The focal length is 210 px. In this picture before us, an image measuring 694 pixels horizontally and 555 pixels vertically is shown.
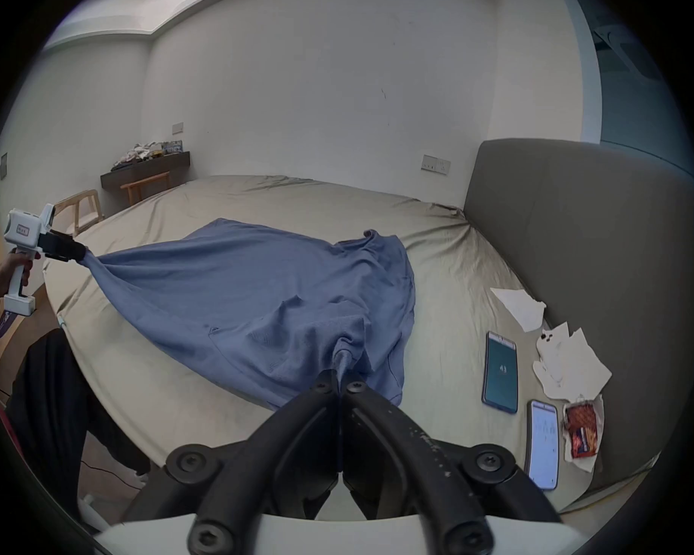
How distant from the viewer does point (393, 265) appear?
49.7 cm

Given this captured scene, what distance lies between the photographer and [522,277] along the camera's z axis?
0.541 metres

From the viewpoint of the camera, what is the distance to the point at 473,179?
3.449ft

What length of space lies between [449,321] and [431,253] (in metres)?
0.293

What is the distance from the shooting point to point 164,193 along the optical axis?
0.991 metres

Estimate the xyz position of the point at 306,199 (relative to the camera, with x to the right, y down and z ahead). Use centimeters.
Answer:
(-18.5, -36.0, 94.1)

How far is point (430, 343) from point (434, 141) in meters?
1.251

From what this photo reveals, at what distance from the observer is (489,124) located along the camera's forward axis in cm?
90.1

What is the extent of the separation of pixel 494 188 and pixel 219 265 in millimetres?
1106

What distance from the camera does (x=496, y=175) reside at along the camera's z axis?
0.766m

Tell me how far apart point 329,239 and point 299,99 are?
1164 mm

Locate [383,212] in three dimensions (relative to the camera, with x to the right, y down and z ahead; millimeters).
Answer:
(159, -284, 907)

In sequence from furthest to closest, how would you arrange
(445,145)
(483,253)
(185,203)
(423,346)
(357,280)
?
1. (445,145)
2. (185,203)
3. (483,253)
4. (357,280)
5. (423,346)

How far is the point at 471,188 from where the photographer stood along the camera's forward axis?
108.9 cm

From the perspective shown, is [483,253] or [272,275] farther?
[483,253]

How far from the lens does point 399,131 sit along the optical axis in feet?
3.552

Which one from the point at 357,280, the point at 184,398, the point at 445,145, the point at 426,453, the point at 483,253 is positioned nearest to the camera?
the point at 426,453

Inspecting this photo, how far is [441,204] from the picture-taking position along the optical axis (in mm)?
1268

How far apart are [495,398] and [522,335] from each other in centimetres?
20.7

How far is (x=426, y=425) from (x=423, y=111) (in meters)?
1.450

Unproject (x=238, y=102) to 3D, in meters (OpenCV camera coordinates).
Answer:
(-0.788, -1.290, 1.088)

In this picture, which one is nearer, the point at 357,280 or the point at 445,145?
the point at 357,280

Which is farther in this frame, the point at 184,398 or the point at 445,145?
the point at 445,145
